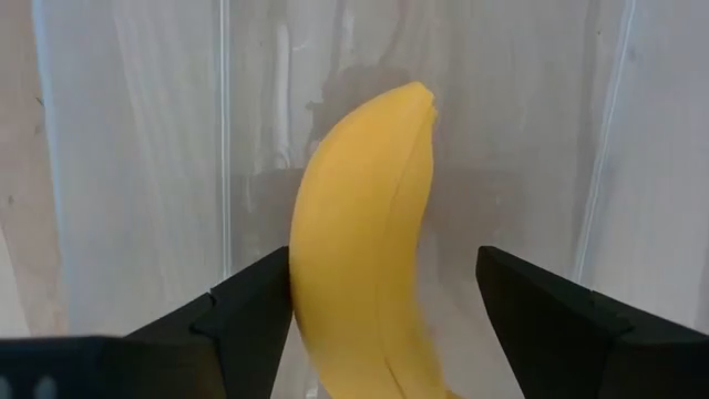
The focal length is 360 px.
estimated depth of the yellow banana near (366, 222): 3.2 in.
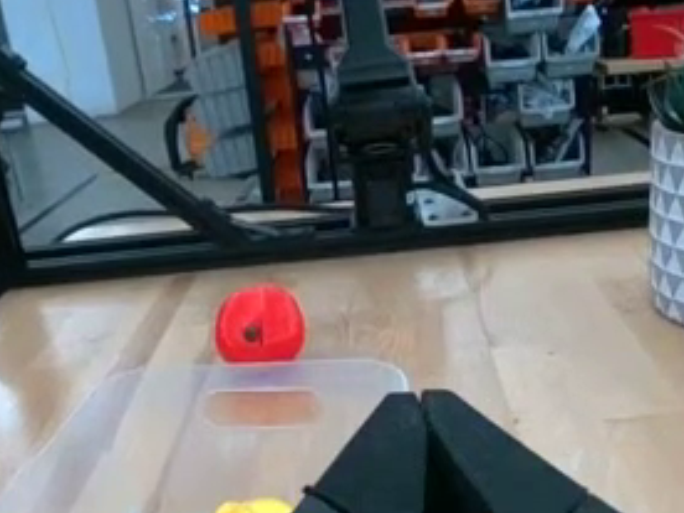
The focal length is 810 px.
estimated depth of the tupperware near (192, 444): 17.9 in.
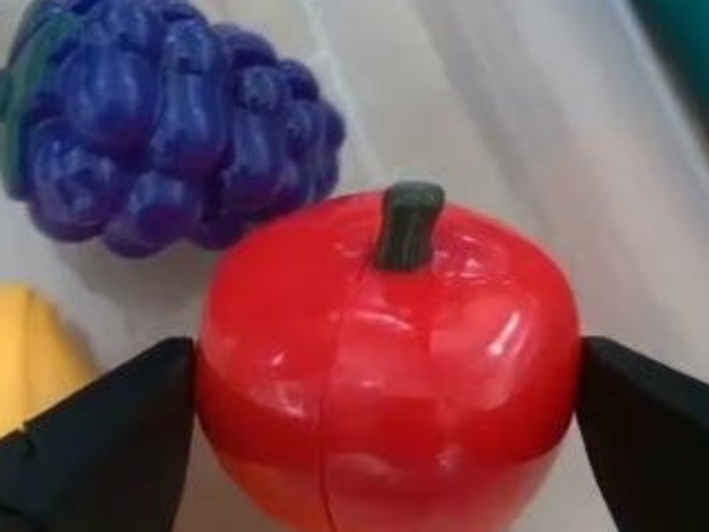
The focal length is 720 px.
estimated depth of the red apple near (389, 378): 3.5 in.
